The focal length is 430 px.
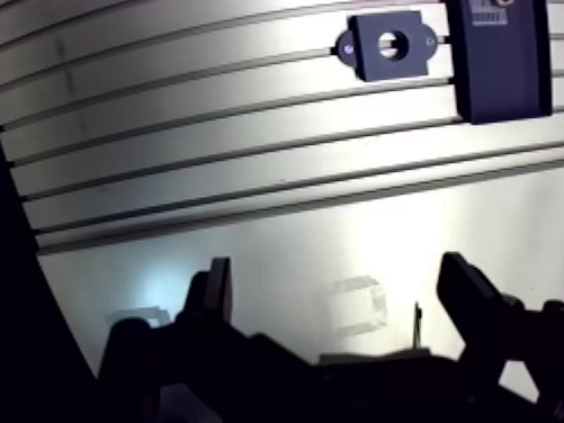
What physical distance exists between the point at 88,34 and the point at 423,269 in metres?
0.518

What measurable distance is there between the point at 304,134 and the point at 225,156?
0.095m

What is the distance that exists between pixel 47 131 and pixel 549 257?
72.6cm

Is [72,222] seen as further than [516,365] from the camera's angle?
No

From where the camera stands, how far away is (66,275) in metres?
0.533

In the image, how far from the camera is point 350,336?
1.979 ft

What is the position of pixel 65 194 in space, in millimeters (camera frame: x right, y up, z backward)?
(-274, 23, -502)

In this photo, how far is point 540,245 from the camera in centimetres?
56.2

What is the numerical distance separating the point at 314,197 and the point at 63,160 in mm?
315

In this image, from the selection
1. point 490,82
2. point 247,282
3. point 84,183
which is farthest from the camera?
point 247,282

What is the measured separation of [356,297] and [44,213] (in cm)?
43.5

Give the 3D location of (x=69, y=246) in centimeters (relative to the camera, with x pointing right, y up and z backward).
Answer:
(-28.1, -4.7, -52.3)

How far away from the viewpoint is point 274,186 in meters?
0.518

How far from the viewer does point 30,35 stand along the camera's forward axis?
0.424 meters

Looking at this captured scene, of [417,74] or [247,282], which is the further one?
[247,282]

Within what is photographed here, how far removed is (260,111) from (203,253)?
0.621ft

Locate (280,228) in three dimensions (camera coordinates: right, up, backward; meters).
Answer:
(-0.001, -0.021, -0.528)

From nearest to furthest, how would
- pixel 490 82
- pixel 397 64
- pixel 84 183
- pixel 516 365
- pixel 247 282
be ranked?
1. pixel 397 64
2. pixel 490 82
3. pixel 84 183
4. pixel 247 282
5. pixel 516 365

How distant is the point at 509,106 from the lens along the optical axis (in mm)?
482

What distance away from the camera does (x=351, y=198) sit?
52.4 centimetres

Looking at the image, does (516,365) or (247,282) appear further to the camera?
(516,365)

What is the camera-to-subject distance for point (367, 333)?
0.603 meters

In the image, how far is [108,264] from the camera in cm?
52.9
